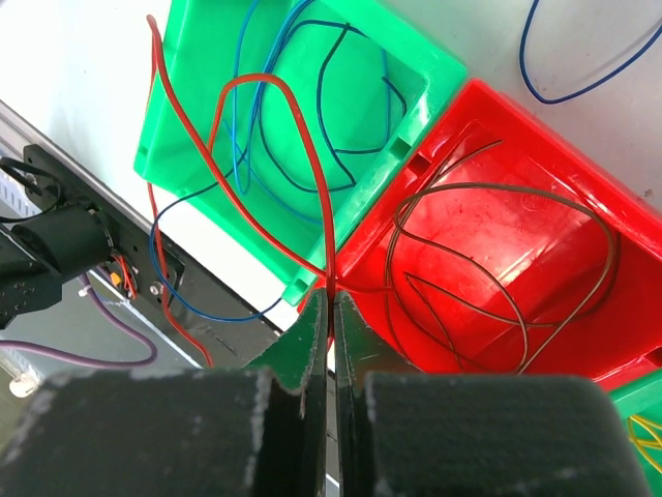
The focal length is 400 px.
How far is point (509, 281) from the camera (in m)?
0.24
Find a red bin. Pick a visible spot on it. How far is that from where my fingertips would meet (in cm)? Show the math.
Where the fingertips would meet: at (328, 291), depth: about 14.9 cm
Red bin: at (543, 249), depth: about 22.1 cm
Ahead = object depth - fingertip depth = 22.1 - 14.9 = 7.2 cm
Right of the fingertips: about 11.9 cm
Down from the fingertips: about -1.5 cm
Straight-line distance = sqrt(ahead^2 + right^2 + down^2) = sqrt(7.2^2 + 11.9^2 + (-1.5)^2) = 14.0 cm
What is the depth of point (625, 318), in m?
0.16
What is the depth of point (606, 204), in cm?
13.2
